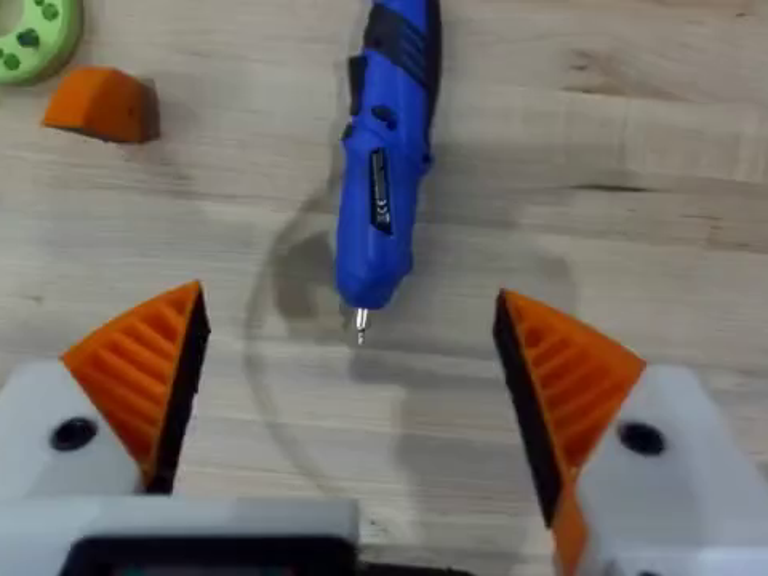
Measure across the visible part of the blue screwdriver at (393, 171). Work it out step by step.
Physical size ≈ 4.8 cm
Endpoints: (347, 167), (426, 174)
Size in the image = √((426 − 347)² + (174 − 167)²) = 79 px
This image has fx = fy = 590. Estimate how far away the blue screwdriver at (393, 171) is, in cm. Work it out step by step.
Depth = focal length × physical size ÷ size in the image = 590 × 4.8 ÷ 79 = 35.8 cm
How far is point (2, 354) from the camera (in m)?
0.40
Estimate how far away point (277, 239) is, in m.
0.39
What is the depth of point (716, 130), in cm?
37.6
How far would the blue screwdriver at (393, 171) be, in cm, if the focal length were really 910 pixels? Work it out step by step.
Depth = focal length × physical size ÷ size in the image = 910 × 4.8 ÷ 79 = 55.3 cm
